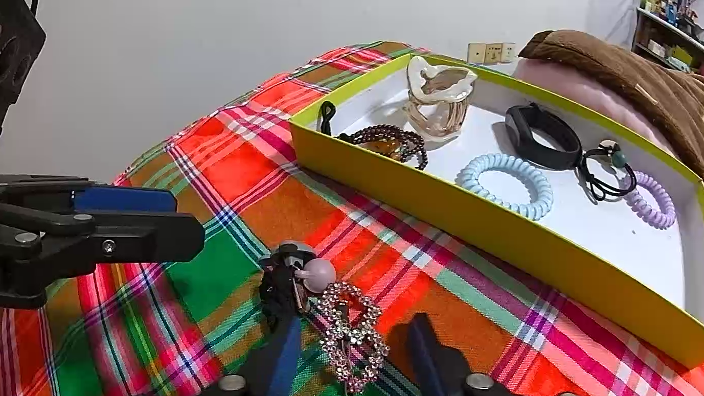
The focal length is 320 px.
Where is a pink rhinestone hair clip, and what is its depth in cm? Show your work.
Position in the image: (344, 334)
Edges: (327, 356), (385, 344)
Size in the image = sqrt((385 - 327)^2 + (356 - 344)^2) = 59 px
Physical size: about 2.3 cm
Depth = focal length * physical size / size in the image = 320 * 2.3 / 59 = 12.5 cm
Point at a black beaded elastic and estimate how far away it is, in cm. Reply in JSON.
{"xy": [412, 143], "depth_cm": 18.8}
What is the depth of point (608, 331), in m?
0.107
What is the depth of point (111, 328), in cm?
13.3
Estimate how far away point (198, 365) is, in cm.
12.3
